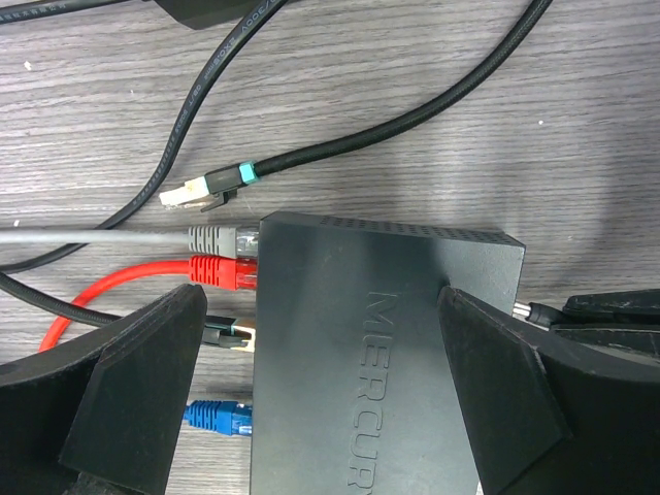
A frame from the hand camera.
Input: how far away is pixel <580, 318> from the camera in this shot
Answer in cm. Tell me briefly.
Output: The range from the camera to pixel <580, 318> is 14.9 cm.
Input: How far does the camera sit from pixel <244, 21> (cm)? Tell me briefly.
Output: Looking through the camera, pixel <244, 21> is about 14.1 cm away.
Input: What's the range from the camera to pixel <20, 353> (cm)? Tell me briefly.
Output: Pixel <20, 353> appears at a camera distance of 21.0 cm.
